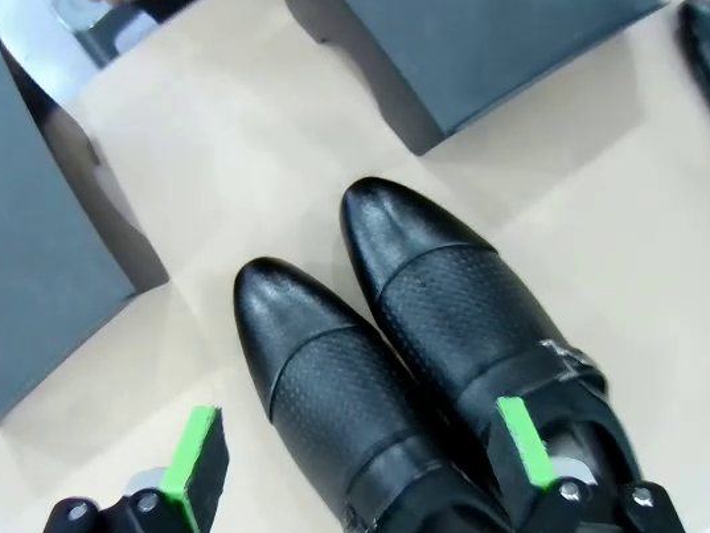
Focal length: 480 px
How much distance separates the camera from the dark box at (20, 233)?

24.6 cm

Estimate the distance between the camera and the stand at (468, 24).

24.8 cm

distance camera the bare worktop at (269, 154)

32.5 cm

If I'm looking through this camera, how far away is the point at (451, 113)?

25.2 cm

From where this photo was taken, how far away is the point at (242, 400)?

30.1 cm

